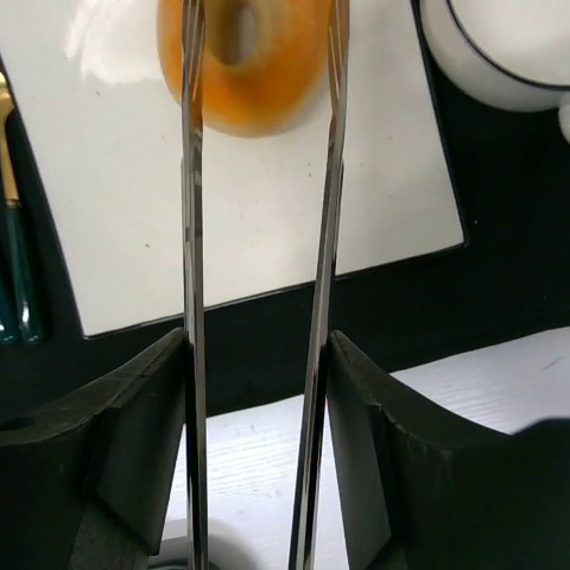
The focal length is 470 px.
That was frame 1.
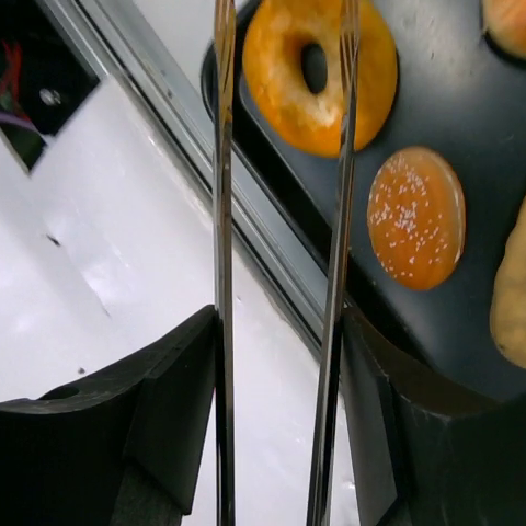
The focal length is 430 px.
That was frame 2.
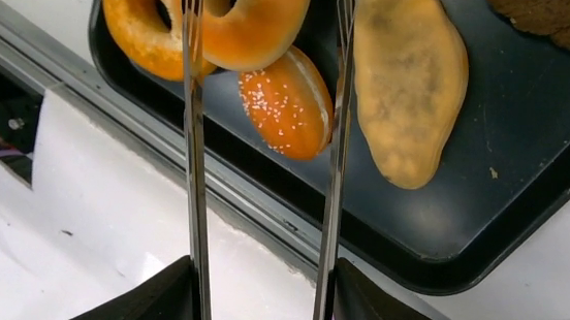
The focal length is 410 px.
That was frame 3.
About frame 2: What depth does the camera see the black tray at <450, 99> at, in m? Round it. 0.25
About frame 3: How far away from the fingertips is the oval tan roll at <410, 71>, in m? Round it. 0.15
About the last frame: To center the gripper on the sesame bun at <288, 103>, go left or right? right
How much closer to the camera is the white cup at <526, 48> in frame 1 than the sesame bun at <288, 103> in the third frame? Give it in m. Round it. 0.05
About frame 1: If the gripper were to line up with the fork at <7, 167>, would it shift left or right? left
